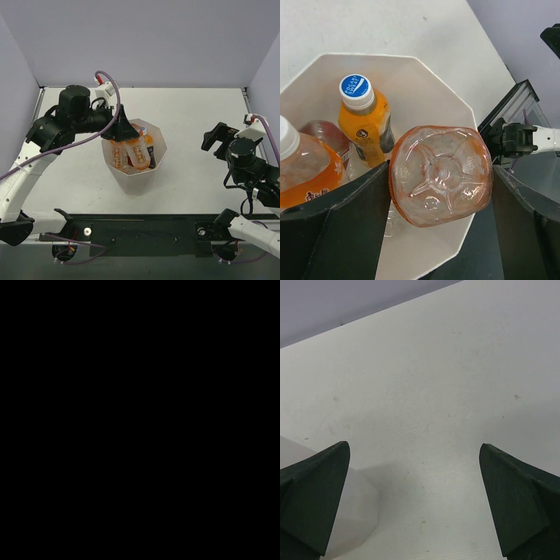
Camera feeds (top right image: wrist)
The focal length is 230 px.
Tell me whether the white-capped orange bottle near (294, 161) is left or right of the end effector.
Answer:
For the white-capped orange bottle near (294, 161), it's left.
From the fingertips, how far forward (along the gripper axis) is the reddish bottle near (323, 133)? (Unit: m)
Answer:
Approximately 0.092 m.
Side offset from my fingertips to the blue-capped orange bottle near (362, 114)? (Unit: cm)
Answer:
8.8 cm to the left.
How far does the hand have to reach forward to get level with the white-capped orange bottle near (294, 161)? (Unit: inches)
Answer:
0.5 in or so.
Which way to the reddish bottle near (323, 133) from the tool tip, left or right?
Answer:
Confirmed: left.
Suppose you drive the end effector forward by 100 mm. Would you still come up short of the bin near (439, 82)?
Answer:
Yes.
